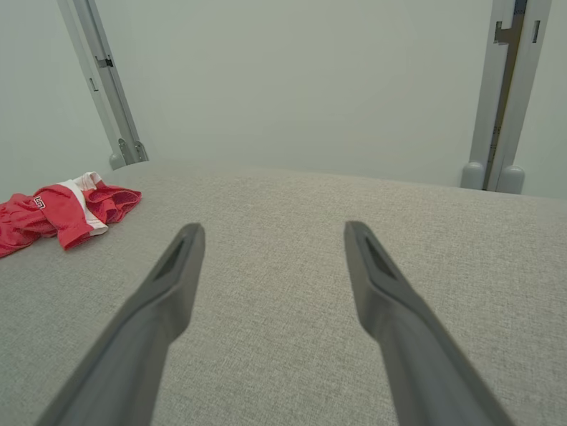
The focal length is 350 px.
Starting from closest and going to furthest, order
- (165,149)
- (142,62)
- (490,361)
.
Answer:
(490,361) → (142,62) → (165,149)

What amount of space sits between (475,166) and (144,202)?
2.138ft

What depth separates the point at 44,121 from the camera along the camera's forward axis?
2.714 feet

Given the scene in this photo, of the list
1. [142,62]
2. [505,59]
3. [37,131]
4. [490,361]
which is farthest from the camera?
[142,62]

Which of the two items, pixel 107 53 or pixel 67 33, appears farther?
pixel 107 53

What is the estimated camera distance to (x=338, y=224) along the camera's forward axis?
37.5 cm

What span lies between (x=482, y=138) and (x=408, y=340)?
0.765 metres

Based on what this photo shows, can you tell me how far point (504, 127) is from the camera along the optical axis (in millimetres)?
692

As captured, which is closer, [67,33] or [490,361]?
[490,361]

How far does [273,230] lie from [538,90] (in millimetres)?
576

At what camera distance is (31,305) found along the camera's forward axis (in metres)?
0.329

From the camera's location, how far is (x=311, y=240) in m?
0.355

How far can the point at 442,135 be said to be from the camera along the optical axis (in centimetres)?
74.8

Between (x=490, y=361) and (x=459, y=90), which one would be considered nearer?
(x=490, y=361)

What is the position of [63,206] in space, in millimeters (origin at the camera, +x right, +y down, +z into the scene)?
(-267, -7, 410)

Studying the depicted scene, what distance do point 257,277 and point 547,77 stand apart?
25.02 inches

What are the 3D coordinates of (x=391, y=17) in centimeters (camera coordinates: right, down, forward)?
(20.6, -37.3, 67.1)

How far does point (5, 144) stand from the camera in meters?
0.758

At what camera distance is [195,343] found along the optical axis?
0.884 ft

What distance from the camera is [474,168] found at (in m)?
0.747

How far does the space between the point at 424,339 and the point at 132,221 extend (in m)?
0.421

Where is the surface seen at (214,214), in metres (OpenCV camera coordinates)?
(-0.083, 0.001, 0.422)

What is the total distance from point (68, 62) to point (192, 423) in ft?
3.147
